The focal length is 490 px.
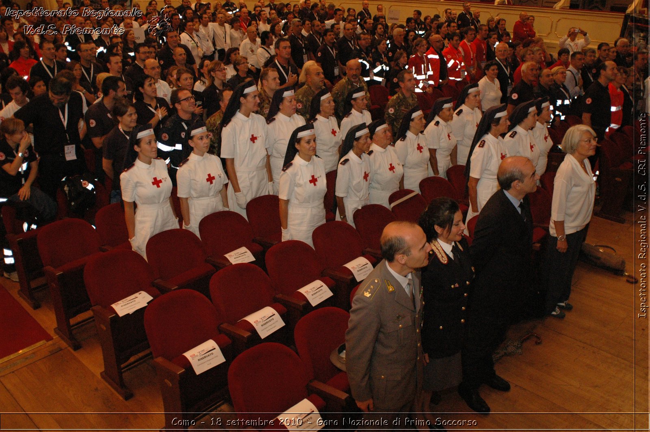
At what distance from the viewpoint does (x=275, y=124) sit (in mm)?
5367

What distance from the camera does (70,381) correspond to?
361 centimetres

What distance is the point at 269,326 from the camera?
3.30 meters

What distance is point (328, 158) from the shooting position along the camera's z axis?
5.91 meters

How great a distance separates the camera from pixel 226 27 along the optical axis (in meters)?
12.2

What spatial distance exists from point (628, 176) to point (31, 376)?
694 cm

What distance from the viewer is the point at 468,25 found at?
1394 centimetres

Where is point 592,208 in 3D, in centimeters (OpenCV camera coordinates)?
(235, -7, 428)

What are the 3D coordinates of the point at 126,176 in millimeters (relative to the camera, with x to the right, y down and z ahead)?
(-1649, -325, 4043)

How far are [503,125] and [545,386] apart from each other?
2544 millimetres

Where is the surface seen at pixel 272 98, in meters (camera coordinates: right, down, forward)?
(-0.58, -1.30, 5.40)

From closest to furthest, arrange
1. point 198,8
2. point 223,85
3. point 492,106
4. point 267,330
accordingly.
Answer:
point 267,330 < point 223,85 < point 492,106 < point 198,8

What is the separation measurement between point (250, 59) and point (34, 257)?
7.14 m

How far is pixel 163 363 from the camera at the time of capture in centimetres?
291

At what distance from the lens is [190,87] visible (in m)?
5.72

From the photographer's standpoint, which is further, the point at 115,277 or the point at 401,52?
the point at 401,52

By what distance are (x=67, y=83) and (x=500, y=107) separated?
4.51 m

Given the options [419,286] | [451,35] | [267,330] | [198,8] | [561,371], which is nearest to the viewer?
[419,286]

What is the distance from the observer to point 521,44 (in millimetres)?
11508

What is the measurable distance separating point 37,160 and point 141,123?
1.15 metres

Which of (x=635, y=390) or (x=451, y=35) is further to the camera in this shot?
(x=451, y=35)

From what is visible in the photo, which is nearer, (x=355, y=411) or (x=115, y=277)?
(x=355, y=411)

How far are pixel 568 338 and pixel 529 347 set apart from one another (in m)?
0.42
